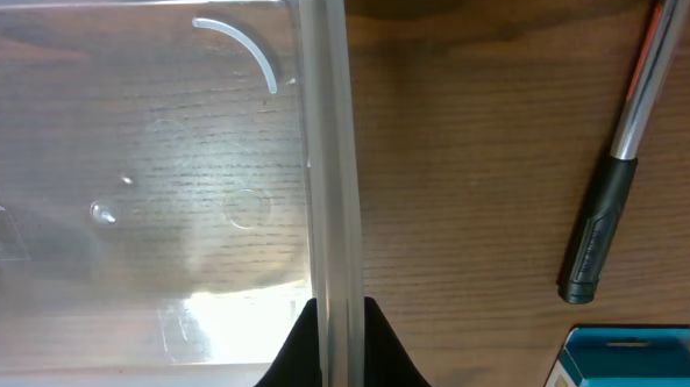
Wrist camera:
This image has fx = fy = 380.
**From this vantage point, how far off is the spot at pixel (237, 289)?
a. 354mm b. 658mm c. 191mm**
c

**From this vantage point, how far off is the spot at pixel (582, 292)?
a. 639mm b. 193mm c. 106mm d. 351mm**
b

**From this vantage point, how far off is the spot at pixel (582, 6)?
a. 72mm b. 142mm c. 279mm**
b

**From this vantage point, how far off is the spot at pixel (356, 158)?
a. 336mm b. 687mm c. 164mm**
c

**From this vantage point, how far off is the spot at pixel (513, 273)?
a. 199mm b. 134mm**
a

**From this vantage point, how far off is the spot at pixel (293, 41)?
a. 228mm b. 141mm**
b

